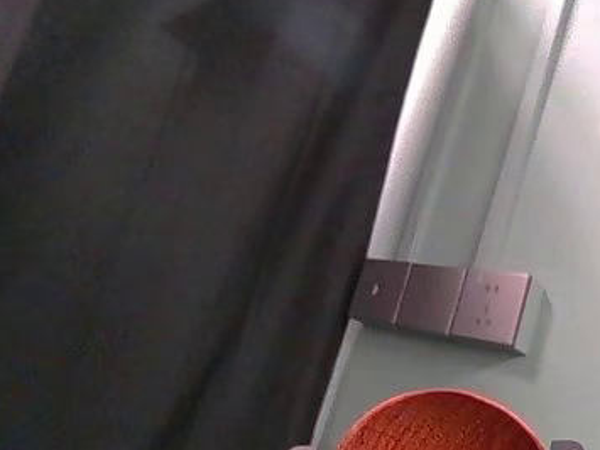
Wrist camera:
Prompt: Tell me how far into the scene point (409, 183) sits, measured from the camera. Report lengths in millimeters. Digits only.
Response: 970

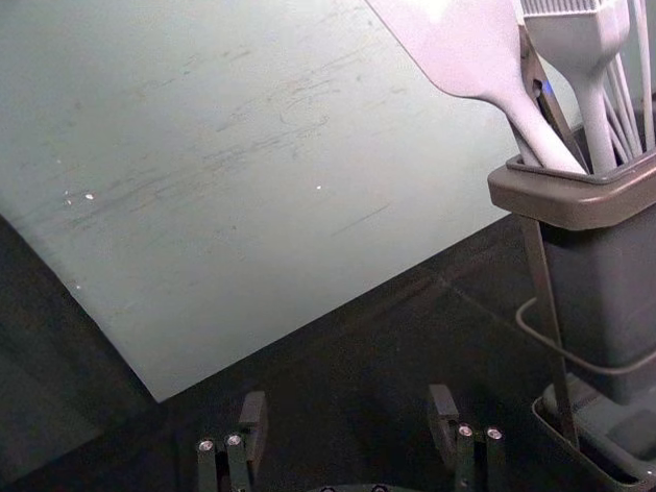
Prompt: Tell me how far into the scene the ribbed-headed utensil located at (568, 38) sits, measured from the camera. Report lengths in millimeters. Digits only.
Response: 135

